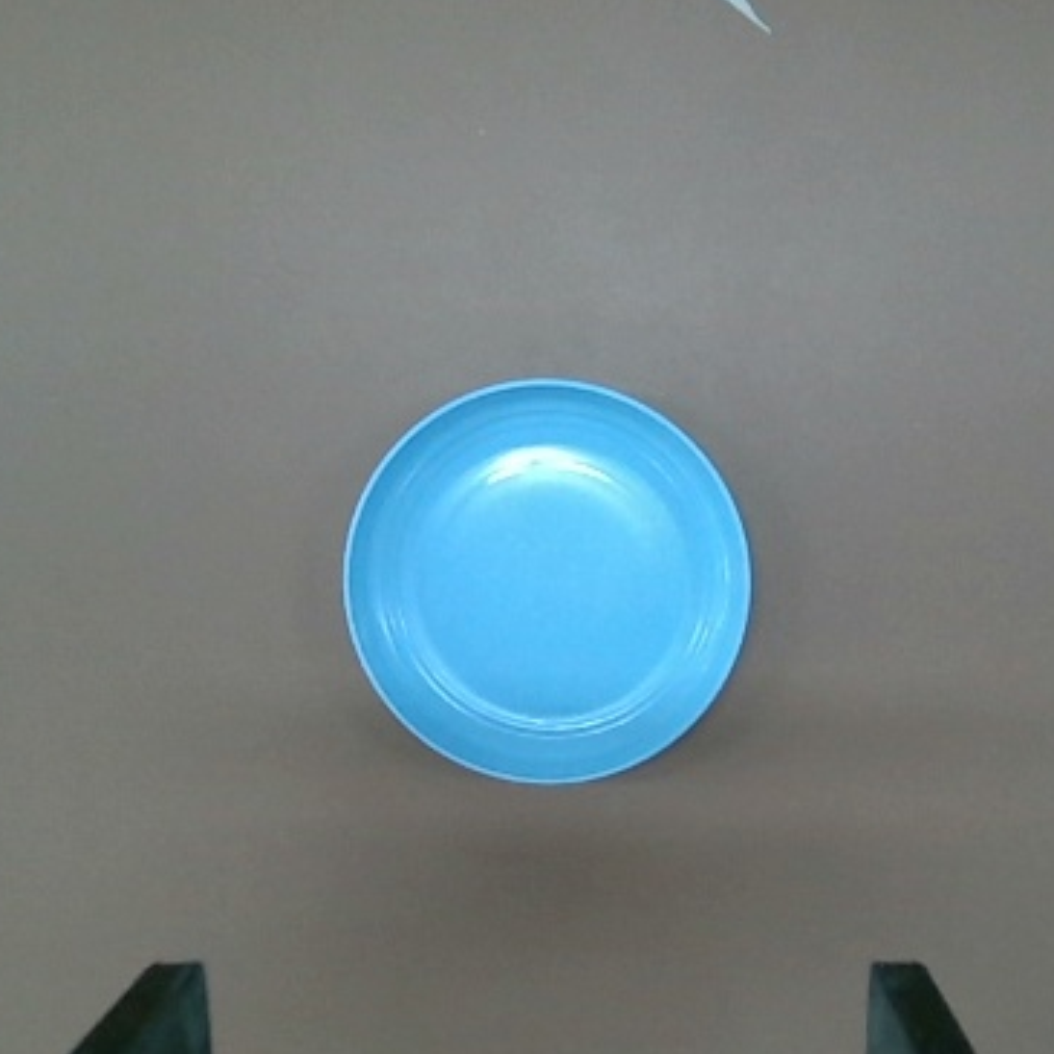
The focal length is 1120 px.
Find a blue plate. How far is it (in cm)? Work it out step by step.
Location: (547, 581)
Endpoints: (345, 581), (752, 581)
Size in the image = 752 − 345 = 407 px
Real size ≈ 19.8 cm
Depth = focal length × real size ÷ size in the image = 1120 × 19.8 ÷ 407 = 54.5 cm
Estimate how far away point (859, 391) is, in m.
0.553
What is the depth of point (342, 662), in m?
0.573
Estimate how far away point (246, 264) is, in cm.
55.3
